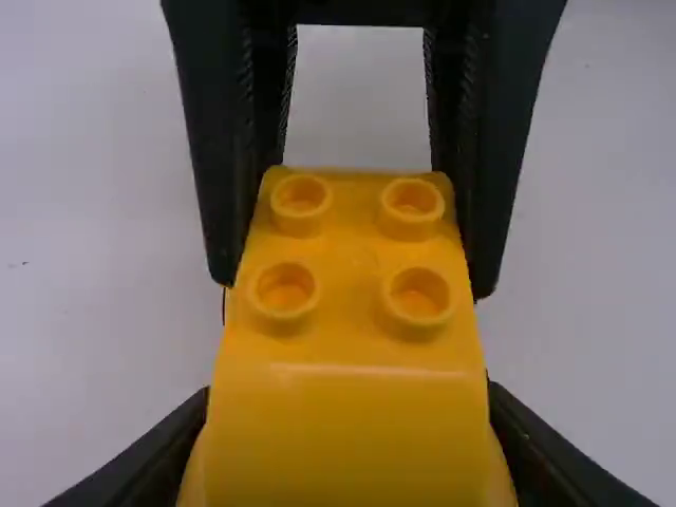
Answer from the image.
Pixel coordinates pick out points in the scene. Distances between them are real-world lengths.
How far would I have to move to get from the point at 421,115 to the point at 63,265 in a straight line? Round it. 0.15 m.
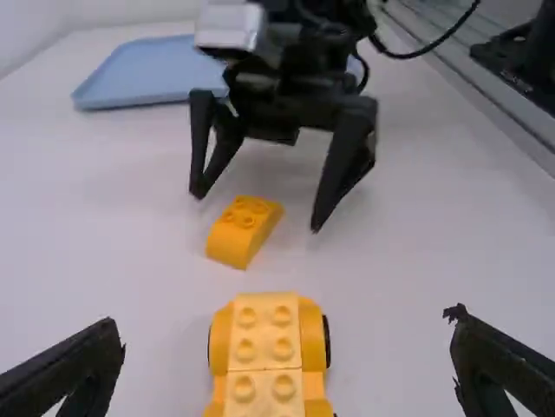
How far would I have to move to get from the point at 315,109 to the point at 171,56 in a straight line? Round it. 0.44 m.
